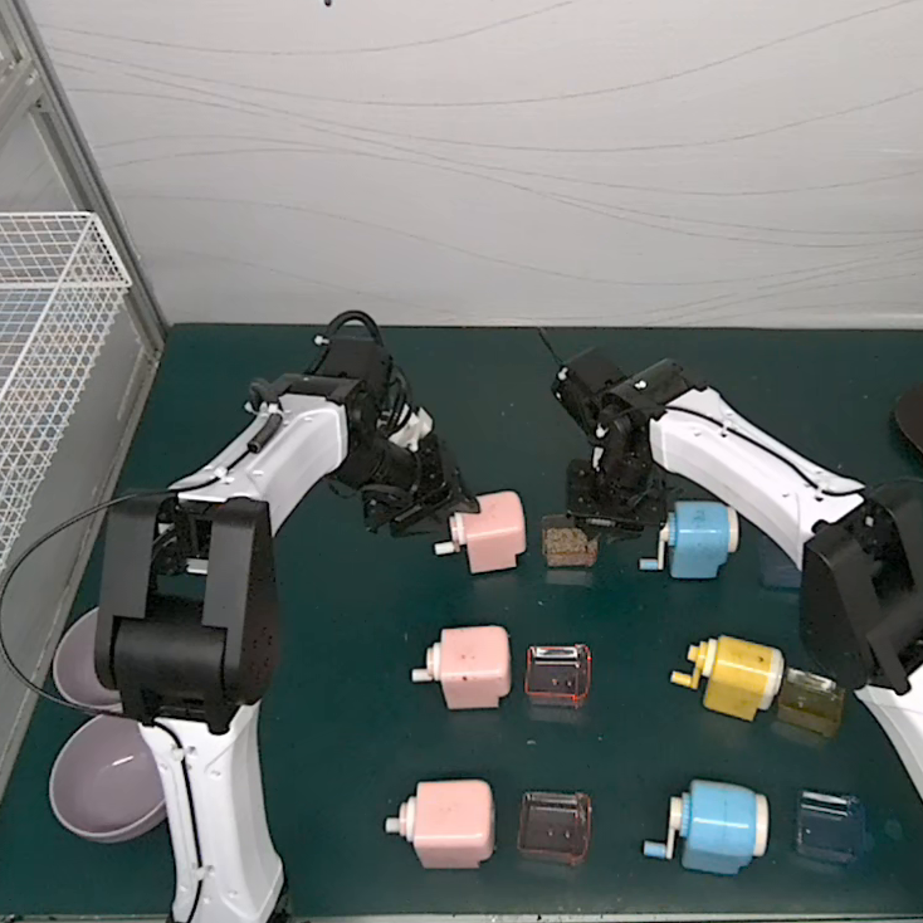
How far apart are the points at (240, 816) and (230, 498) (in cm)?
21.6
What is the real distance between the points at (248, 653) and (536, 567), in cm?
49.6
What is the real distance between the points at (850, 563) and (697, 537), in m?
0.34
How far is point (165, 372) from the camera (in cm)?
120.3
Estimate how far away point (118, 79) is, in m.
0.98
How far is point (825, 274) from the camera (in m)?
1.20
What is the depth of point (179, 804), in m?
0.59
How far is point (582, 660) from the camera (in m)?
0.93
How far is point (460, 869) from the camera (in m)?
0.80
